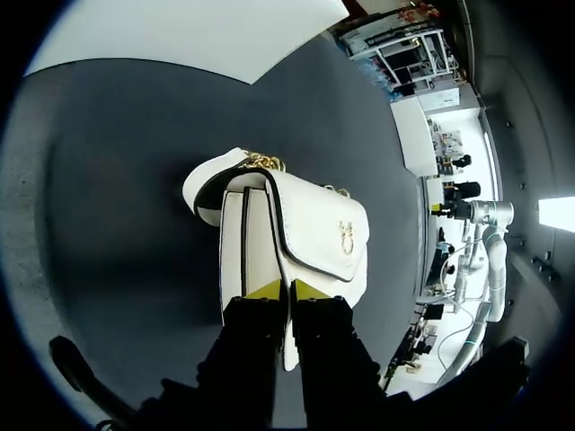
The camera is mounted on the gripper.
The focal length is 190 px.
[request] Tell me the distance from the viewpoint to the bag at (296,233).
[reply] 11.8 cm
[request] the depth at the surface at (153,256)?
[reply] 12.6 cm
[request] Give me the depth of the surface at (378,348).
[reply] 47.4 cm
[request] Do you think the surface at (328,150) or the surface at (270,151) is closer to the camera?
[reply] the surface at (270,151)
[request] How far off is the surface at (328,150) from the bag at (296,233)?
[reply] 22.1 cm
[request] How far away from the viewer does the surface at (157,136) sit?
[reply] 12.9 cm
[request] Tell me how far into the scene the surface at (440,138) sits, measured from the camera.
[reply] 380.5 cm
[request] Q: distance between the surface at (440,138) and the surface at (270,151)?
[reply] 607.4 cm
